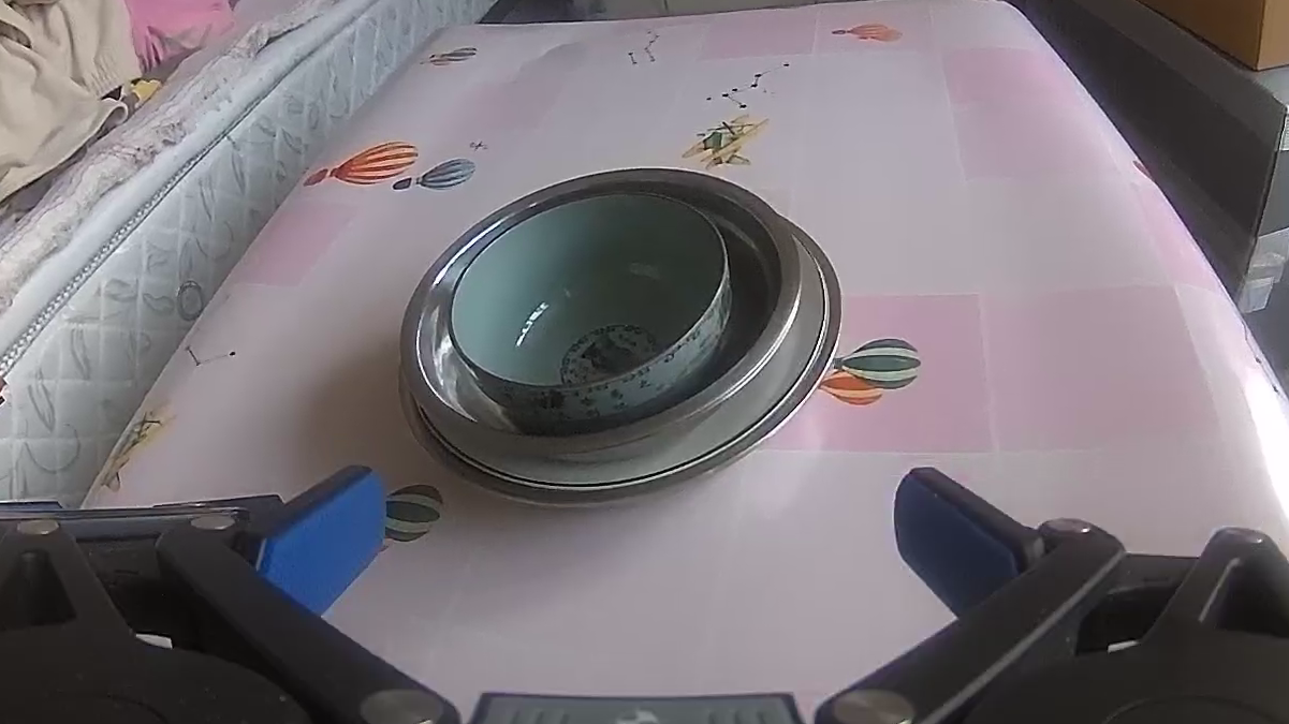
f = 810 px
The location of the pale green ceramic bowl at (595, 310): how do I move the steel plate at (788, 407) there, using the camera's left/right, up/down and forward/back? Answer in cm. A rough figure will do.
left 7; up 3; forward 8
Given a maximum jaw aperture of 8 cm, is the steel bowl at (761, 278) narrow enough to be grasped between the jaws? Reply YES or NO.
NO
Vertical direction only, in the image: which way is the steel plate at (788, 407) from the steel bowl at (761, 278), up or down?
down
